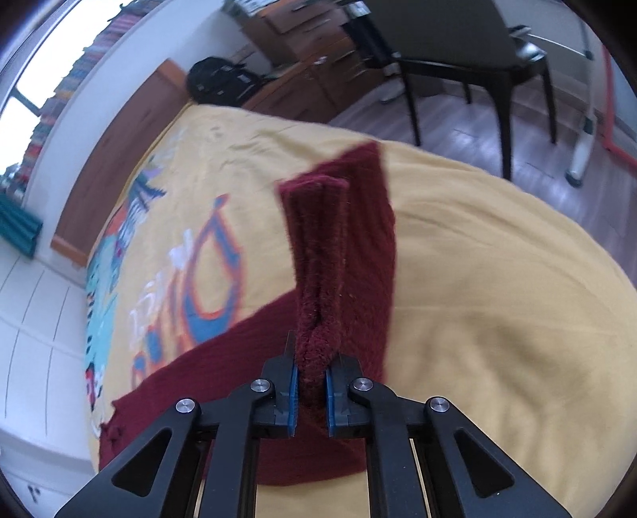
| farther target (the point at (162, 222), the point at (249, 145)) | the point at (162, 222) |
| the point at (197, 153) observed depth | 72.7 cm |
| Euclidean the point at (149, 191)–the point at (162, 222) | 50.6 cm |
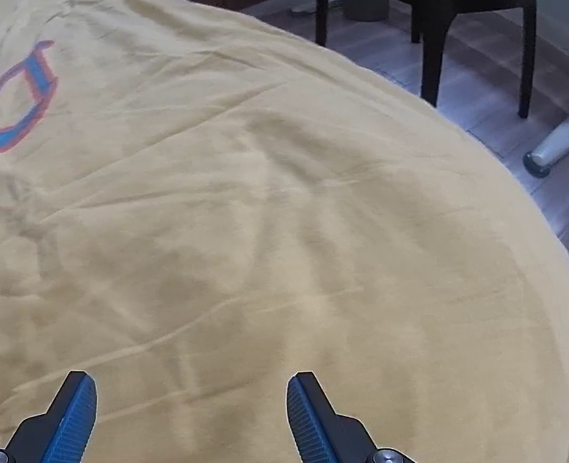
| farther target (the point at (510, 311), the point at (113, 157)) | the point at (113, 157) |
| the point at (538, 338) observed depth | 17.3 cm |
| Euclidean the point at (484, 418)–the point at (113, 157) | 28.1 cm |
